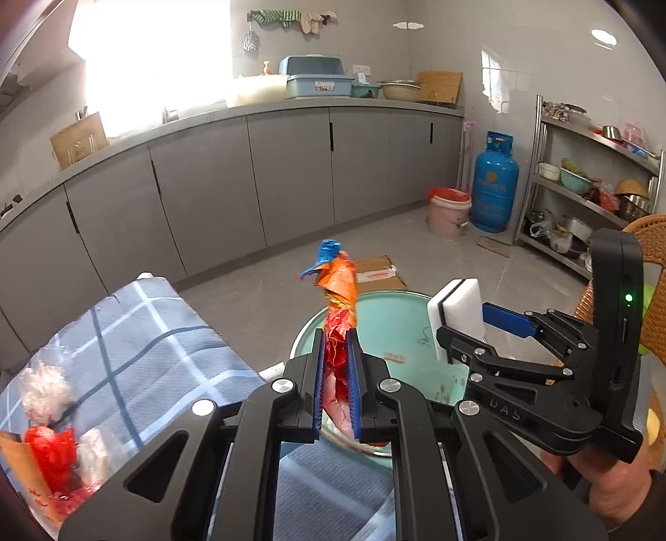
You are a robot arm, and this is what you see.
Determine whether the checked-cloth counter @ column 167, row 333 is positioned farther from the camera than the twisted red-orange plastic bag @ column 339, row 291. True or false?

True.

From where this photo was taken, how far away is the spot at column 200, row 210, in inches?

38.2 in.

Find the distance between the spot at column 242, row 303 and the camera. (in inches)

41.4 in.

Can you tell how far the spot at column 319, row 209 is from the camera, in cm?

131.5 cm.

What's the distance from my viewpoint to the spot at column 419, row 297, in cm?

32.1 cm.

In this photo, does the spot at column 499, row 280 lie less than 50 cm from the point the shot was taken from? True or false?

False.

